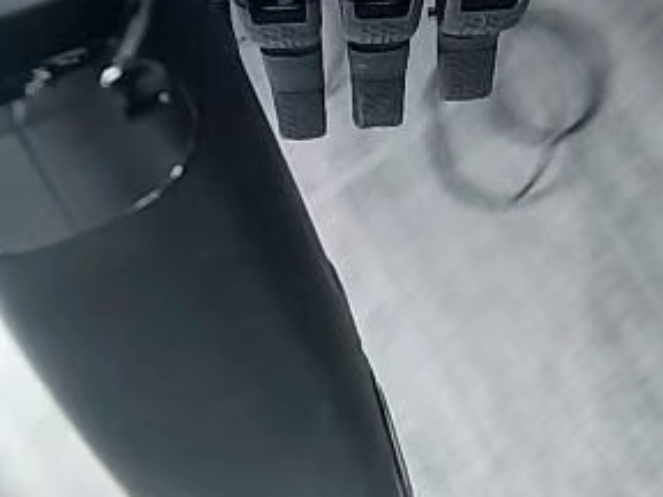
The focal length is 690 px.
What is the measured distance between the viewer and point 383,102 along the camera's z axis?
0.19 m

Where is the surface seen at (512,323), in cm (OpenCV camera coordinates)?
(19.6, 7.9, 77.0)

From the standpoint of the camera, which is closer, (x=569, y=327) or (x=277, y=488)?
(x=277, y=488)

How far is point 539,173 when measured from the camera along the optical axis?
706 millimetres

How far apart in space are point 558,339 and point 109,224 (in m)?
0.73

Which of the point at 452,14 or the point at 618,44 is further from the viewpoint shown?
the point at 618,44

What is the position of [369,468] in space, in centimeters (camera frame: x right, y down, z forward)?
(0.4, 2.6, 8.5)

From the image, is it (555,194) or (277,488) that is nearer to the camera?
(277,488)

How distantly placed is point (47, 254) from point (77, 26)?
0.066ft

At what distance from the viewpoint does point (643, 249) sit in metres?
0.67

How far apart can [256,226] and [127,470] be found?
33 mm

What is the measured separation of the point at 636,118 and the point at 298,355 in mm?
647

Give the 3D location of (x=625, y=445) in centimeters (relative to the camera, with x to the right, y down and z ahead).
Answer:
(29.3, 19.4, 72.6)

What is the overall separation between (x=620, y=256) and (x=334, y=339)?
26.19 inches

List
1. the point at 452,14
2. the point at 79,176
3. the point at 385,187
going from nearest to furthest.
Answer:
the point at 79,176, the point at 452,14, the point at 385,187

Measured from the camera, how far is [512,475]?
818 millimetres

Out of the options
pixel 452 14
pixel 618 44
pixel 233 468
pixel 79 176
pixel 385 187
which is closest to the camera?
pixel 79 176

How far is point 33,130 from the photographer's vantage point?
0.05 meters

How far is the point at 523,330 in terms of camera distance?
30.01 inches

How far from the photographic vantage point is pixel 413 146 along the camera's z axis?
790 mm

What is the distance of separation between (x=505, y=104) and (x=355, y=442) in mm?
675

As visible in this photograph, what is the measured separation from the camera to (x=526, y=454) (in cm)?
79.8

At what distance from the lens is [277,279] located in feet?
0.22
